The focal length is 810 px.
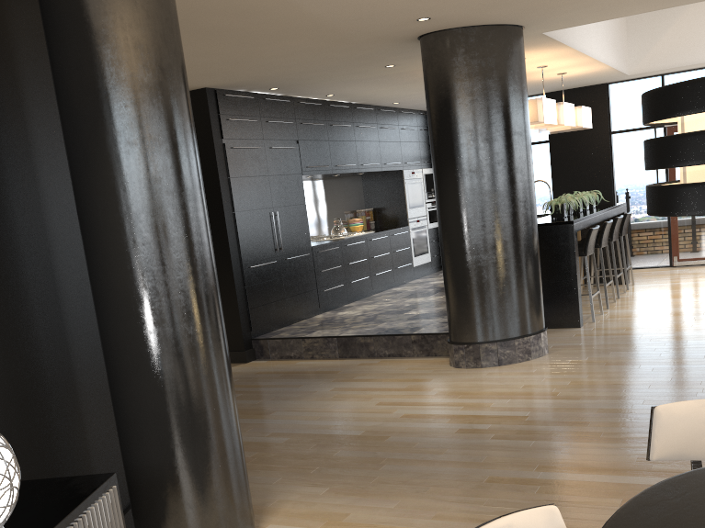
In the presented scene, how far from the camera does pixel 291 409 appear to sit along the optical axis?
243 inches

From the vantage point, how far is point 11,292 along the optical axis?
10.7 feet

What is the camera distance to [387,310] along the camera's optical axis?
30.5 feet

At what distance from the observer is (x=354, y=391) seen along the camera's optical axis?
6489mm

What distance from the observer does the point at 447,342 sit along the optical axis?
292 inches

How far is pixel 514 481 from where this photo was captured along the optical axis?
4.08 metres

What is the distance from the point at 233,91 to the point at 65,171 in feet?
15.7

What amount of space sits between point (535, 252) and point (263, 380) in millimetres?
2668

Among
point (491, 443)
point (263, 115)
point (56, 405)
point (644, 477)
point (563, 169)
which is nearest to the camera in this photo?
point (56, 405)

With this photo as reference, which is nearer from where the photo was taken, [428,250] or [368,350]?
[368,350]

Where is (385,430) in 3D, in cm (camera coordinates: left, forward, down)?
(-22, 529, 110)

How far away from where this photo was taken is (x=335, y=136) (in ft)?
33.8

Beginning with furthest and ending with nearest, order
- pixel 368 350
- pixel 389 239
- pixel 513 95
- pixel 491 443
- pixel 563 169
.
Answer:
pixel 563 169
pixel 389 239
pixel 368 350
pixel 513 95
pixel 491 443

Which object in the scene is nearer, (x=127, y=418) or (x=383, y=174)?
(x=127, y=418)

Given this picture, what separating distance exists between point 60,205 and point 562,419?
321 centimetres

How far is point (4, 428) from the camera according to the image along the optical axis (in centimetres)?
304

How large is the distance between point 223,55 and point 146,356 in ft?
12.4

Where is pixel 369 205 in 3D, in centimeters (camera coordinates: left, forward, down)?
(-27, 1238, -87)

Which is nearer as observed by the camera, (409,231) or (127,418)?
(127,418)

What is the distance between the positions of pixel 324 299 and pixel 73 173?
6383 millimetres

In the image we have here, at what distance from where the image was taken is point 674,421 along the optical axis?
2.40 m

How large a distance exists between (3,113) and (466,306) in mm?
4223

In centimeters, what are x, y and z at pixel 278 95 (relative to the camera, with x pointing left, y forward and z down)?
(82, 923, -185)
